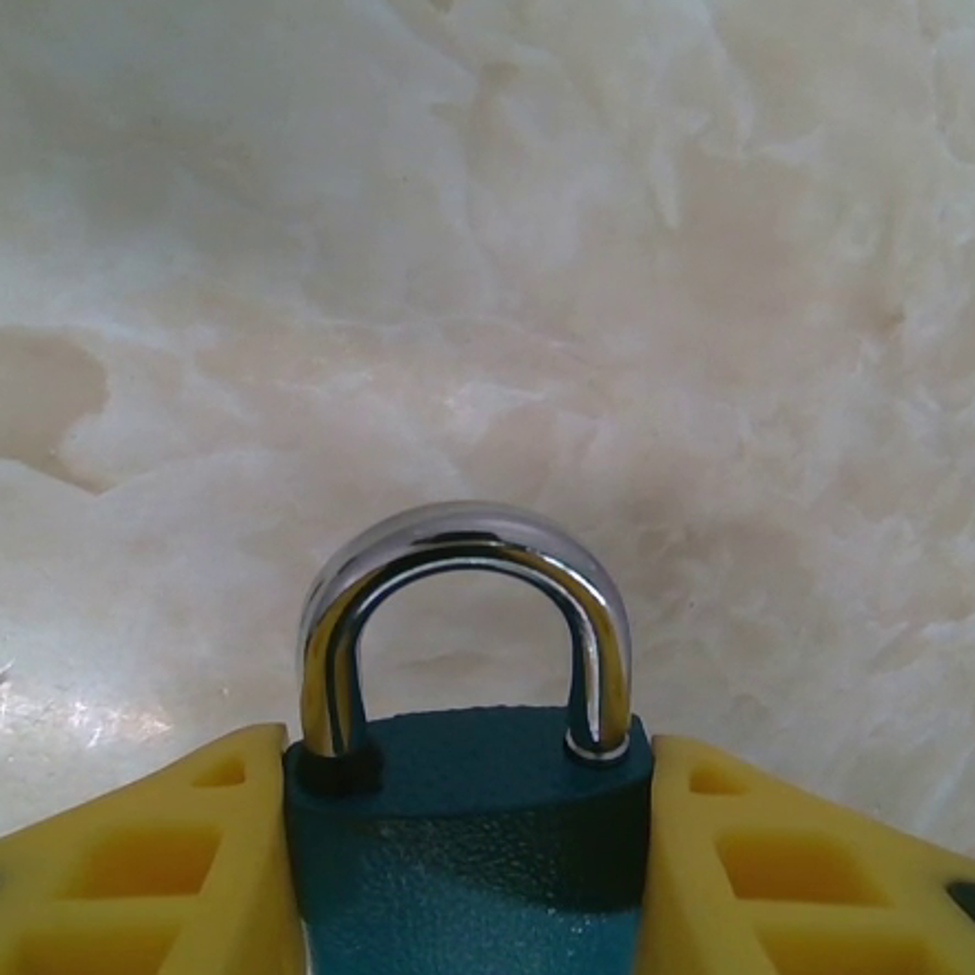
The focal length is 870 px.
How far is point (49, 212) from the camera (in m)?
0.143
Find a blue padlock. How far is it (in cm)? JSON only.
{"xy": [467, 844], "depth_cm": 7.8}
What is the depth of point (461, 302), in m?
0.181
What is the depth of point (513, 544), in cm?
7.7
